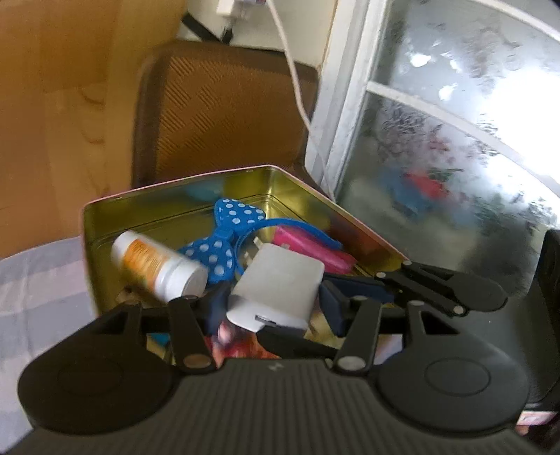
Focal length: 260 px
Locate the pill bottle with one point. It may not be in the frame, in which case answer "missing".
157,267
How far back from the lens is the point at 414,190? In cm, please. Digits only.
47.0
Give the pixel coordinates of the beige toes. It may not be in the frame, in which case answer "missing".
missing
